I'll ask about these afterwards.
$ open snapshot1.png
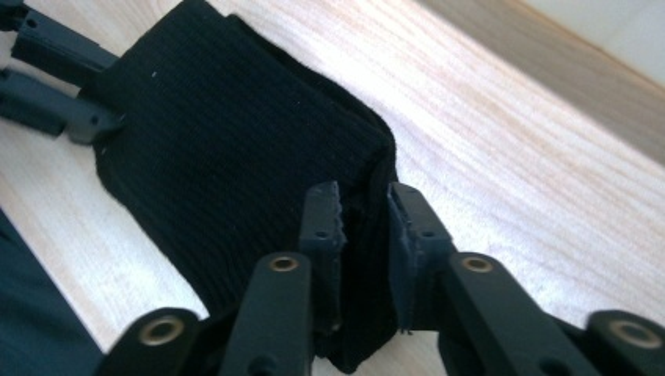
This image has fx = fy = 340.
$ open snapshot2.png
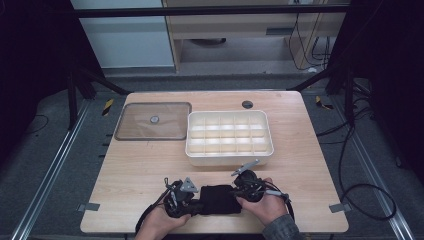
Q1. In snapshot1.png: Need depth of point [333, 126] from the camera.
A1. about 11 centimeters

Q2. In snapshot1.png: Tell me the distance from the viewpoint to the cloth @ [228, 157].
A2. about 11 centimeters

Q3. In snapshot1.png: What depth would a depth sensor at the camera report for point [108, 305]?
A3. about 14 centimeters

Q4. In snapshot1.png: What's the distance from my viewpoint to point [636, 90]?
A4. about 12 centimeters

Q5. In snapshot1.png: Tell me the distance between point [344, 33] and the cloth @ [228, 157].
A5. about 8 centimeters

